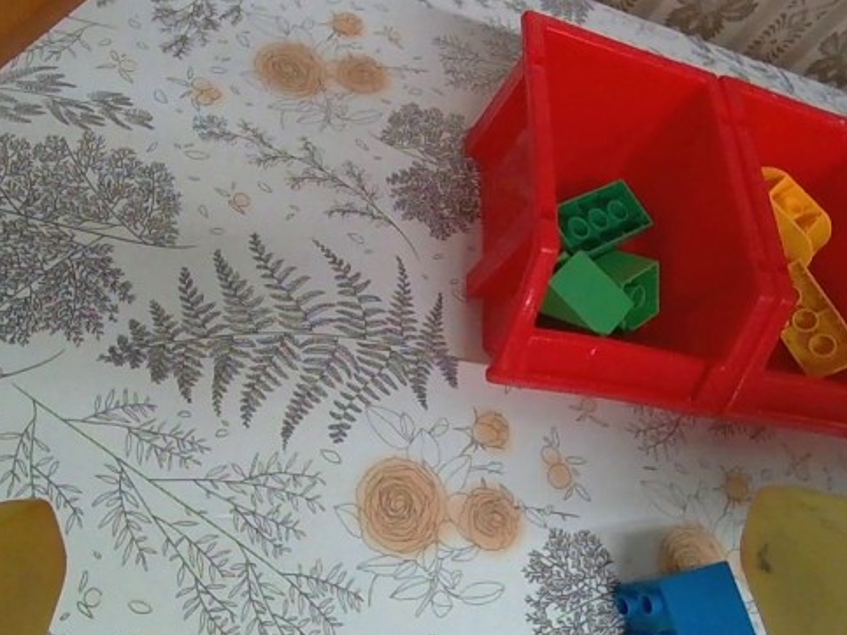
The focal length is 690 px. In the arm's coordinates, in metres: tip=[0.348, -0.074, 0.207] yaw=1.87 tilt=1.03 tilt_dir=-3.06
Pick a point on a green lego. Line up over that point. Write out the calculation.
Green lego: at (633, 272)
Going straight down, the gripper lands at: (225, 628)
Gap right in the image ≈ 0.182 m
Gap up in the image ≈ 0.163 m
Image right, in the arm's axes = (cos(yaw), sin(yaw)) = (cos(1.87), sin(1.87)) = (-0.295, 0.956)
Image up, in the arm's axes = (-sin(yaw), cos(yaw)) = (-0.956, -0.295)
Move = gap right * image right + gap up * image up = 0.182 * (-0.295, 0.956) + 0.163 * (-0.956, -0.295) = (-0.210, 0.126) m
New position = tip + move = (0.348, -0.074) + (-0.210, 0.126) = (0.138, 0.052) m
Distance to move = sqrt((-0.210)^2 + 0.126^2) = 0.245 m
Already lined up (within 0.02 m)? 0.245 >= 0.02, so no
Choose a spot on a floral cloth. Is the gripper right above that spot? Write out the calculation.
Floral cloth: at (149, 295)
Going straight down, the gripper lands at: (225, 628)
Gap right in the image ≈ -0.047 m
Gap up in the image ≈ 0.129 m
Image right, in the arm's axes = (cos(yaw), sin(yaw)) = (cos(1.87), sin(1.87)) = (-0.295, 0.956)
Image up, in the arm's axes = (-sin(yaw), cos(yaw)) = (-0.956, -0.295)
Move = gap right * image right + gap up * image up = -0.047 * (-0.295, 0.956) + 0.129 * (-0.956, -0.295) = (-0.109, -0.083) m
New position = tip + move = (0.348, -0.074) + (-0.109, -0.083) = (0.239, -0.157) m
Distance to move = sqrt((-0.109)^2 + (-0.083)^2) = 0.137 m
Lined up (within 0.02 m)? 0.137 >= 0.02, so no
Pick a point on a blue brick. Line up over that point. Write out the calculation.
Blue brick: at (688, 618)
Going straight down, the gripper lands at: (225, 628)
Gap right in the image ≈ 0.180 m
Gap up in the image ≈ 0.004 m
Image right, in the arm's axes = (cos(yaw), sin(yaw)) = (cos(1.87), sin(1.87)) = (-0.295, 0.956)
Image up, in the arm's axes = (-sin(yaw), cos(yaw)) = (-0.956, -0.295)
Move = gap right * image right + gap up * image up = 0.180 * (-0.295, 0.956) + 0.004 * (-0.956, -0.295) = (-0.057, 0.171) m
New position = tip + move = (0.348, -0.074) + (-0.057, 0.171) = (0.291, 0.097) m
Distance to move = sqrt((-0.057)^2 + 0.171^2) = 0.180 m
Already lined up (within 0.02 m)? 0.180 >= 0.02, so no
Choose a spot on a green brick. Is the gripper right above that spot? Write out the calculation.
Green brick: at (583, 295)
Going straight down, the gripper lands at: (225, 628)
Gap right in the image ≈ 0.149 m
Gap up in the image ≈ 0.143 m
Image right, in the arm's axes = (cos(yaw), sin(yaw)) = (cos(1.87), sin(1.87)) = (-0.295, 0.956)
Image up, in the arm's axes = (-sin(yaw), cos(yaw)) = (-0.956, -0.295)
Move = gap right * image right + gap up * image up = 0.149 * (-0.295, 0.956) + 0.143 * (-0.956, -0.295) = (-0.181, 0.100) m
New position = tip + move = (0.348, -0.074) + (-0.181, 0.100) = (0.167, 0.026) m
Distance to move = sqrt((-0.181)^2 + 0.100^2) = 0.207 m
Lined up (within 0.02 m)? 0.207 >= 0.02, so no
